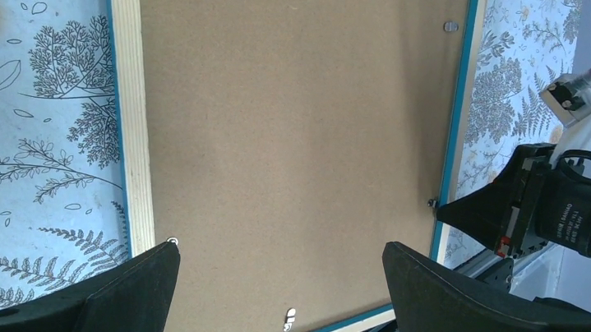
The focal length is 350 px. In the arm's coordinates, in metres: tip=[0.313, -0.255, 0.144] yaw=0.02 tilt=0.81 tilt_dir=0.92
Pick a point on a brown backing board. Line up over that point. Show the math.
Brown backing board: pixel (299, 86)
Where the gripper would land: (184, 186)
Offset right in the picture ≈ 0.097 m
Offset up in the picture ≈ 0.071 m
Picture right, in the arm's axes = (cos(yaw), sin(yaw)) = (cos(0.02), sin(0.02)) = (1.000, 0.020)
Picture up, in the arm's axes = (-sin(yaw), cos(yaw)) = (-0.020, 1.000)
Move = offset right × picture right + offset up × picture up = 0.097 × (1.000, 0.020) + 0.071 × (-0.020, 1.000) = (0.096, 0.073) m
Target = tip + move = (0.313, -0.255) + (0.096, 0.073) = (0.409, -0.182) m
Distance to move = √(0.096² + 0.073²) = 0.121 m
Already lined up (within 0.02 m)? 0.121 ≥ 0.02, so no
